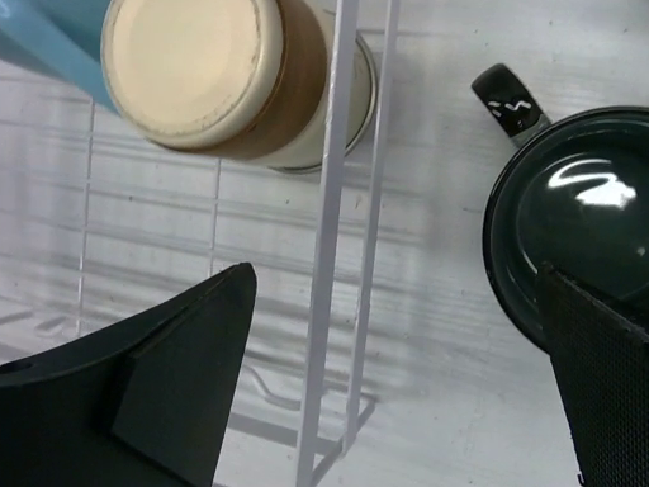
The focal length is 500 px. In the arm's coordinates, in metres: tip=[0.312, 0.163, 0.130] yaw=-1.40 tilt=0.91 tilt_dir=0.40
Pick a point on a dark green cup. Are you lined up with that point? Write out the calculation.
Dark green cup: pixel (633, 198)
Spot straight below the gripper: (459, 237)
Offset right in the picture ≈ 0.083 m
Offset up in the picture ≈ 0.020 m
Picture right, in the arm's axes = (cos(yaw), sin(yaw)) = (cos(-1.40), sin(-1.40)) = (0.170, -0.985)
Picture up, in the arm's axes = (-sin(yaw), cos(yaw)) = (0.985, 0.170)
Move = offset right × picture right + offset up × picture up = 0.083 × (0.170, -0.985) + 0.020 × (0.985, 0.170) = (0.034, -0.078) m
Goal = tip + move = (0.312, 0.163) + (0.034, -0.078) = (0.346, 0.085) m
Length of the move = √(0.034² + (-0.078)²) = 0.085 m
Lined up (within 0.02 m)? 0.085 ≥ 0.02, so no
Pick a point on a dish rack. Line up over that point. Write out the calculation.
Dish rack: pixel (103, 223)
Spot straight below the gripper: (459, 237)
Offset right in the picture ≈ -0.234 m
Offset up in the picture ≈ 0.006 m
Picture right, in the arm's axes = (cos(yaw), sin(yaw)) = (cos(-1.40), sin(-1.40)) = (0.170, -0.985)
Picture up, in the arm's axes = (-sin(yaw), cos(yaw)) = (0.985, 0.170)
Move = offset right × picture right + offset up × picture up = -0.234 × (0.170, -0.985) + 0.006 × (0.985, 0.170) = (-0.034, 0.232) m
Goal = tip + move = (0.312, 0.163) + (-0.034, 0.232) = (0.278, 0.395) m
Length of the move = √((-0.034)² + 0.232²) = 0.234 m
Lined up before the move (within 0.02 m)? 0.234 ≥ 0.02, so no
